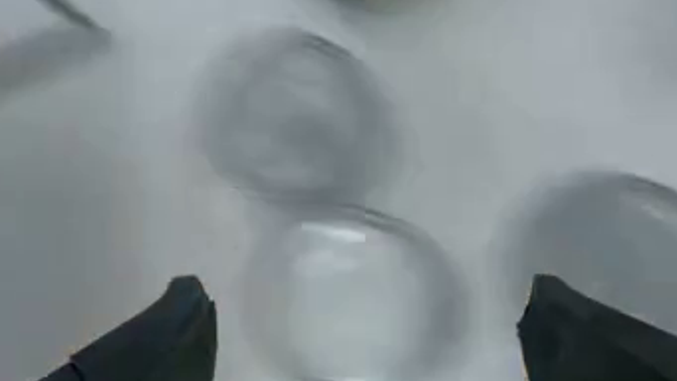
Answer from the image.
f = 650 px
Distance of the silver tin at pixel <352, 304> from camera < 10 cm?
No.
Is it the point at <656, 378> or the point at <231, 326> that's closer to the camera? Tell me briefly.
That's the point at <656, 378>.
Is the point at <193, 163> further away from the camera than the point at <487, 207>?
Yes.
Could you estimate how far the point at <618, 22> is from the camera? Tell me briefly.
31 cm.
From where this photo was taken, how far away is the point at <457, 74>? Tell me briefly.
Depth: 33 cm.
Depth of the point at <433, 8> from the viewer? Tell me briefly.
Somewhere near 34 cm.
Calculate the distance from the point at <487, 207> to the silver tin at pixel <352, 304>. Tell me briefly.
Close to 8 cm.
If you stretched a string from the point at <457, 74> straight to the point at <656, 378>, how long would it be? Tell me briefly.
Roughly 27 cm in a straight line.
